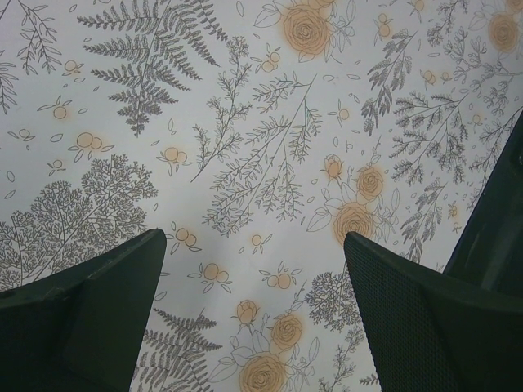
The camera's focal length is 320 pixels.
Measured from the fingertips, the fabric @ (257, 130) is 130 mm away.
